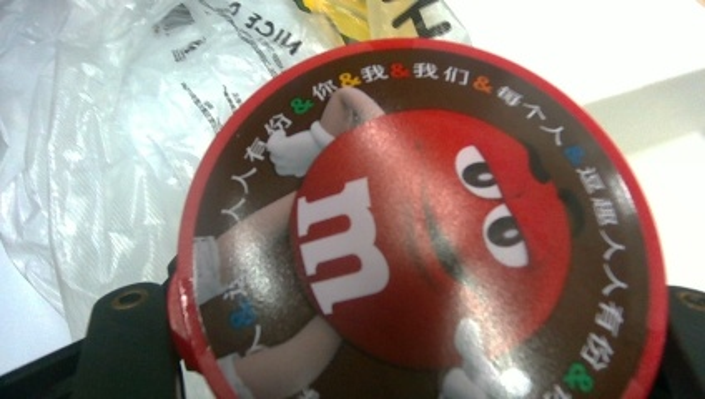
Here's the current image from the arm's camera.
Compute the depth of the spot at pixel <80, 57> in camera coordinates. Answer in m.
Somewhere near 0.167 metres.

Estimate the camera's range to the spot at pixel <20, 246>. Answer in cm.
I'd say 15.0 centimetres.

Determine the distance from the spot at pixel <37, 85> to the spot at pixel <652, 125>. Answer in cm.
Looks like 29.7 centimetres.

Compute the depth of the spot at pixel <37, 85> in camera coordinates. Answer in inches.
Maybe 6.7 inches.

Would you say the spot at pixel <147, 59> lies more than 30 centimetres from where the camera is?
no

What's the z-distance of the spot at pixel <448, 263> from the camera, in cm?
Looks like 6.4 centimetres.

